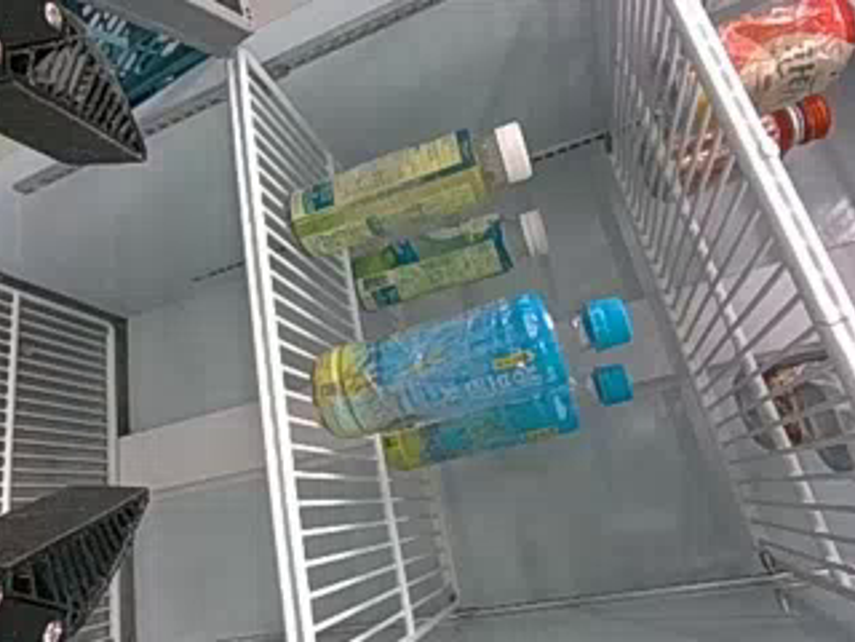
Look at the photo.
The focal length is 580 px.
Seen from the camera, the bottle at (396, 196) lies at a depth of 41.7 cm.
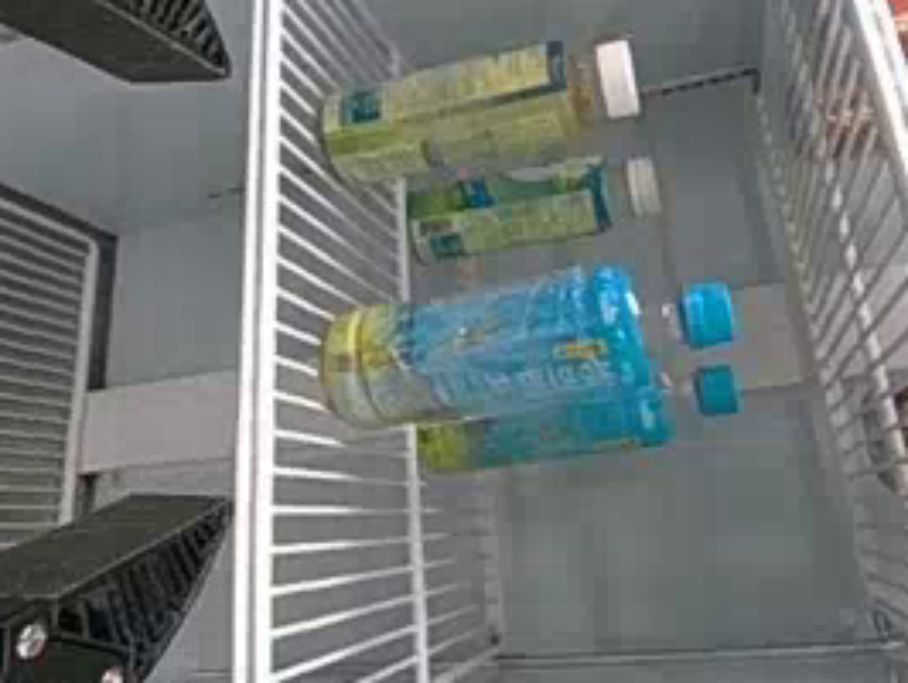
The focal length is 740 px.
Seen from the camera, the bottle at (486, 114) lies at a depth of 40.2 cm.
